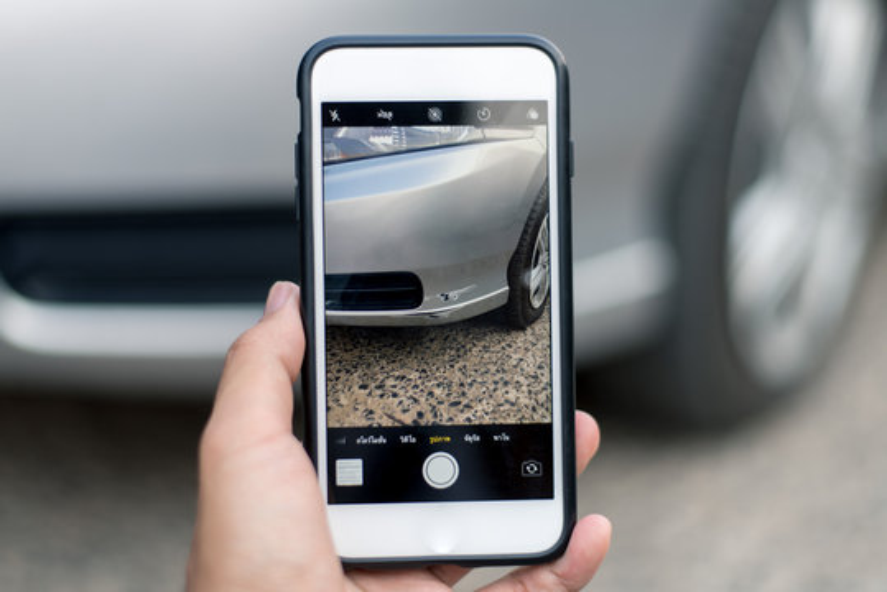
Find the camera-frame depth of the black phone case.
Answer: 53.2 cm
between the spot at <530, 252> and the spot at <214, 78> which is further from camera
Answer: the spot at <214, 78>
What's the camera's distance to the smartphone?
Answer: 53.6 cm
